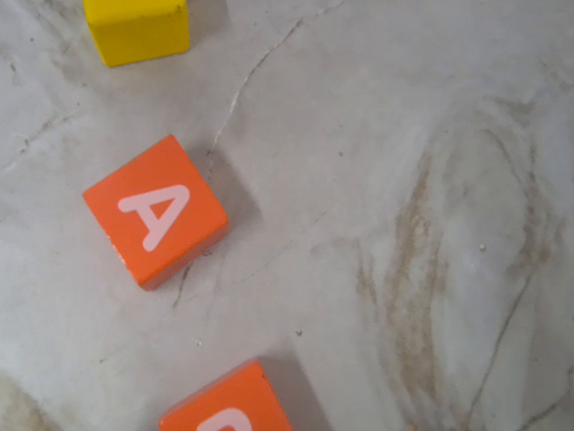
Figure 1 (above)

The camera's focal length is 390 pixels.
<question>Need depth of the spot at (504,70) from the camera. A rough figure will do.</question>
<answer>15 centimeters from the camera.</answer>
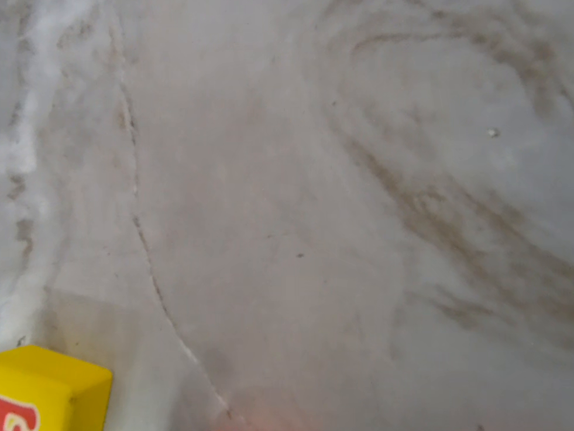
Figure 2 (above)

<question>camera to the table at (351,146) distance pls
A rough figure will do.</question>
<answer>The table at (351,146) sits about 10 centimeters away.</answer>
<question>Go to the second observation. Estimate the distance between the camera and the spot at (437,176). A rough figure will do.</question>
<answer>About 10 centimeters.</answer>
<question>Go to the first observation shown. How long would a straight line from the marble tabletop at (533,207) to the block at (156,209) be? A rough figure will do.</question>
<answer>About 12 centimeters, straight-line.</answer>
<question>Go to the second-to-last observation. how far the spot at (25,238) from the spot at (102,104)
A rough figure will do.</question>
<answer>Close to 5 centimeters.</answer>
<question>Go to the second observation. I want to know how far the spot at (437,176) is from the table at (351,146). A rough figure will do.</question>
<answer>Estimated: 2 centimeters.</answer>
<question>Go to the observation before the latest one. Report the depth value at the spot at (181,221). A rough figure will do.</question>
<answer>10 centimeters from the camera.</answer>
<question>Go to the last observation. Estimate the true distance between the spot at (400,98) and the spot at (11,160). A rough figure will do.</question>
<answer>~11 centimeters</answer>
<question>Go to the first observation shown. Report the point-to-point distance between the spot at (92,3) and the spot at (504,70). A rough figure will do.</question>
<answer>Roughly 14 centimeters in a straight line.</answer>
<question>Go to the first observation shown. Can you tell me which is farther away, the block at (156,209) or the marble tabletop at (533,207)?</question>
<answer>It would be the marble tabletop.</answer>
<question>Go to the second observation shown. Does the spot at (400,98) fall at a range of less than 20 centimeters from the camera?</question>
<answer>yes</answer>
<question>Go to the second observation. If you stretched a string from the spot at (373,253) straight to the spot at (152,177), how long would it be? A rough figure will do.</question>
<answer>Somewhere around 6 centimeters.</answer>
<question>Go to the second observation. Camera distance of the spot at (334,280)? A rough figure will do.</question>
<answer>I'd say 10 centimeters.</answer>
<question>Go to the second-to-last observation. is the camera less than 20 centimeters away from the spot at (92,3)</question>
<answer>yes</answer>
